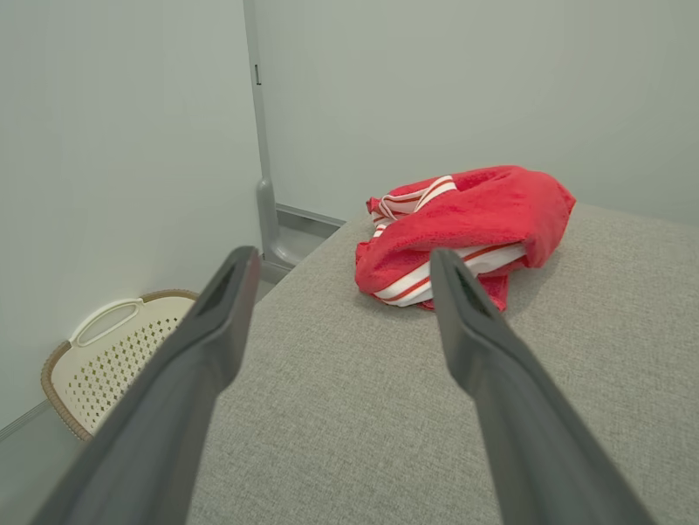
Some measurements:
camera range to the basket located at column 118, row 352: 0.630 m
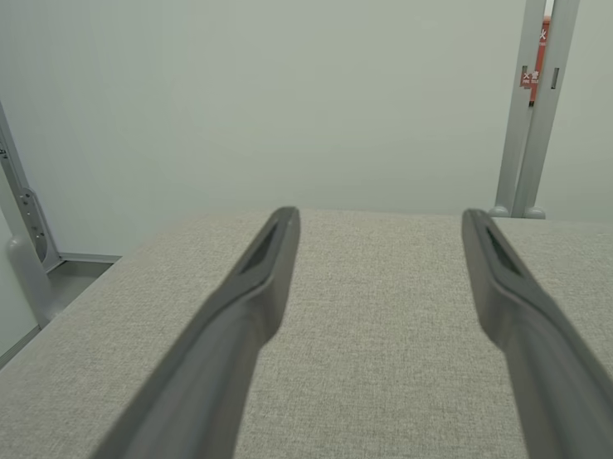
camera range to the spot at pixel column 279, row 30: 0.662 m
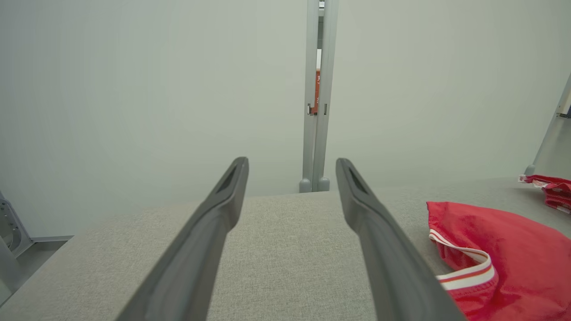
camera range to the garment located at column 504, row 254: 0.214 m
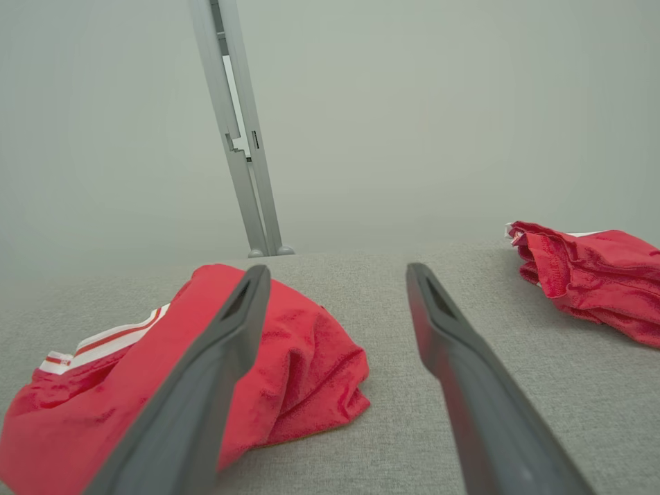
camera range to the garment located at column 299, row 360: 0.212 m
